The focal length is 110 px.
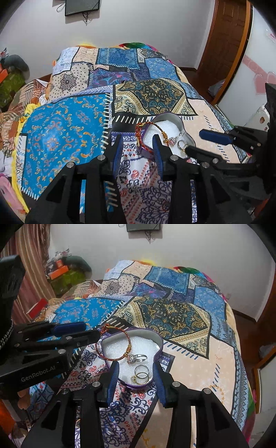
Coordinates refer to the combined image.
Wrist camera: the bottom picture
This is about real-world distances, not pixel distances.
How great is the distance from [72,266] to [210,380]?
1.79 metres

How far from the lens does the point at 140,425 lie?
100mm

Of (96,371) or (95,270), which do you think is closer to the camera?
(96,371)

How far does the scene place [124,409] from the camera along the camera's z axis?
0.395 feet

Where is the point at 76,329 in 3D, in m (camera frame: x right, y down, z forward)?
(-0.088, -0.013, 0.147)

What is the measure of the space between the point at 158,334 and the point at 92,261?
1728 mm

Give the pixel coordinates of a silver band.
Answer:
(142, 368)

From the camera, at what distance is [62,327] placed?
0.415 feet

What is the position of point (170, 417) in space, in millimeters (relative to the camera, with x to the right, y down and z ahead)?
(53, 115, 116)

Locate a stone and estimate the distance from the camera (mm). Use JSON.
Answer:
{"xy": [136, 357], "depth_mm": 161}

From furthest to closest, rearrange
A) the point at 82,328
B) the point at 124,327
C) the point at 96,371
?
the point at 124,327
the point at 96,371
the point at 82,328

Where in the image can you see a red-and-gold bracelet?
(128, 336)

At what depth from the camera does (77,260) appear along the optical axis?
3.497 feet

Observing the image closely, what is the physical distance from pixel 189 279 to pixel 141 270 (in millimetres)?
305

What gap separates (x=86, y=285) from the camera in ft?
2.96

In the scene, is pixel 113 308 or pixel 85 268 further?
pixel 85 268

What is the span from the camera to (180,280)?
0.54 meters

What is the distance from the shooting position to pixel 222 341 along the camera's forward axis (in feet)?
0.69

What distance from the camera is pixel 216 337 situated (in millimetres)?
219

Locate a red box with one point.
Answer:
(37, 308)

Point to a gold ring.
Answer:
(140, 377)

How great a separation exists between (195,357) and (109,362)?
162mm

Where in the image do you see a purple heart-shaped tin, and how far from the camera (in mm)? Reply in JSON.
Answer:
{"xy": [160, 341], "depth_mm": 172}
